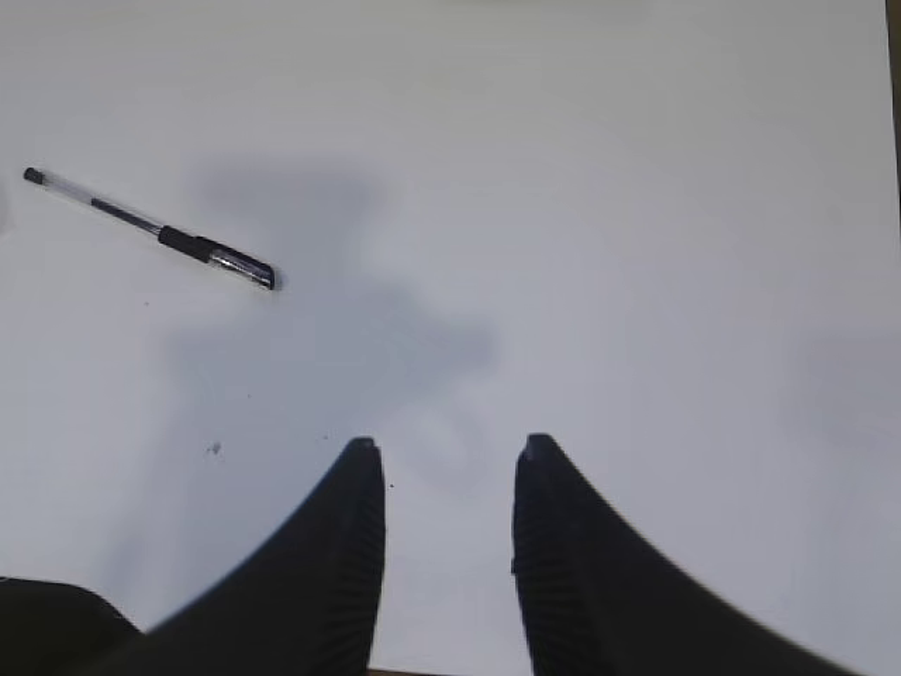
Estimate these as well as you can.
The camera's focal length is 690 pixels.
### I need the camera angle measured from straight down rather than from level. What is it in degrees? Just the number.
13

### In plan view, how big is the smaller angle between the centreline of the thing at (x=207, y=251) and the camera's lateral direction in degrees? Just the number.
23

